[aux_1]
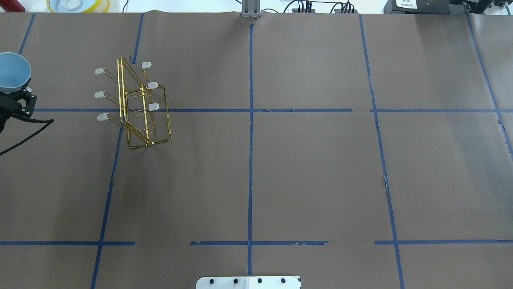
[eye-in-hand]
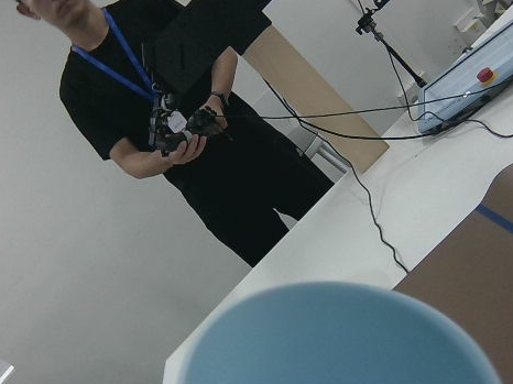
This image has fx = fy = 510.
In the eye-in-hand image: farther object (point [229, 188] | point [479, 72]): point [229, 188]
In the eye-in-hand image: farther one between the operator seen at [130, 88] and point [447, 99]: operator seen at [130, 88]
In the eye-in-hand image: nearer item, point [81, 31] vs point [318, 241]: point [318, 241]
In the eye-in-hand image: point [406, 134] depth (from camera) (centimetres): 116.7
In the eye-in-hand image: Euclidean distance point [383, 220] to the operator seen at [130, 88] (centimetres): 78.0
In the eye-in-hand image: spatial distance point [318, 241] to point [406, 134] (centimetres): 33.0
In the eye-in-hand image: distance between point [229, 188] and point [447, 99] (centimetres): 72.2
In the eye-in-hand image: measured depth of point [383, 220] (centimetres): 96.3
